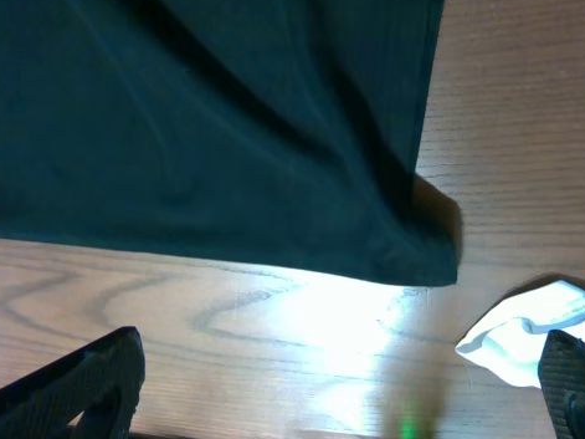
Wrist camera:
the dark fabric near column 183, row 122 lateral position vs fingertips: Left: 10 cm.
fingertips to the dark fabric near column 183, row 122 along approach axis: 17 cm.
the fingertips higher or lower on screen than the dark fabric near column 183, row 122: Lower.
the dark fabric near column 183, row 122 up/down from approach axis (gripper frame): Up: 2 cm.
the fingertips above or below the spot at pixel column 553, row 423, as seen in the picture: Above.
